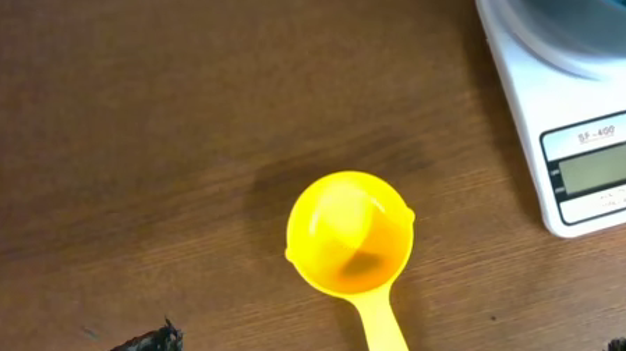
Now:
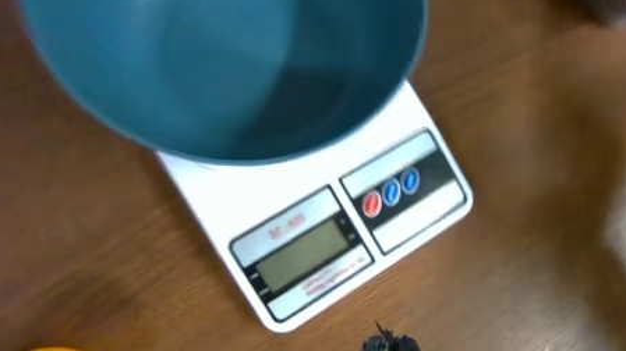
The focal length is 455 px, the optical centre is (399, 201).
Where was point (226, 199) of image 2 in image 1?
[547, 93]
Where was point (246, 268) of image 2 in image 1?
[549, 162]
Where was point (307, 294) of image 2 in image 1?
[597, 206]
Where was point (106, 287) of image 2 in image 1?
[410, 148]
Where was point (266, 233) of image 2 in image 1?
[576, 135]
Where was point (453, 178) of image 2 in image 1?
out of view
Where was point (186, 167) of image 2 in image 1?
[519, 56]
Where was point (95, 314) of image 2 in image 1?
[396, 168]
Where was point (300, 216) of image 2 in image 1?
[610, 129]
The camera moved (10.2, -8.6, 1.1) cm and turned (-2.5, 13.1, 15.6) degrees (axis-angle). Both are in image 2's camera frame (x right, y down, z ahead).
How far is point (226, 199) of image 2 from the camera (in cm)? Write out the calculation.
In image 1: (547, 93)
Lens distortion: small
With the camera's turn undone = (547, 93) rotated by (2.5, -13.1, -15.6) degrees = (405, 55)
Disparity in x = 405 - 226 = 179 px
Pixels from centre = 405 - 399 = 6 px
Depth = (focal length * move right - pixels from centre * move ahead) / disparity = (455 * 10.2 - 6 * 1.1) / 179 = (4641 - 6.6) / 179 = 4634.4 / 179 = 25.9 cm
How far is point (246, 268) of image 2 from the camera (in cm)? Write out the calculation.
In image 1: (549, 162)
Lens distortion: small
With the camera's turn undone = (549, 162) rotated by (2.5, -13.1, -15.6) degrees = (424, 120)
Disparity in x = 424 - 246 = 178 px
Pixels from centre = 424 - 399 = 25 px
Depth = (focal length * move right - pixels from centre * move ahead) / disparity = (455 * 10.2 - 25 * 1.1) / 178 = (4641 - 27.5) / 178 = 4613.5 / 178 = 25.9 cm
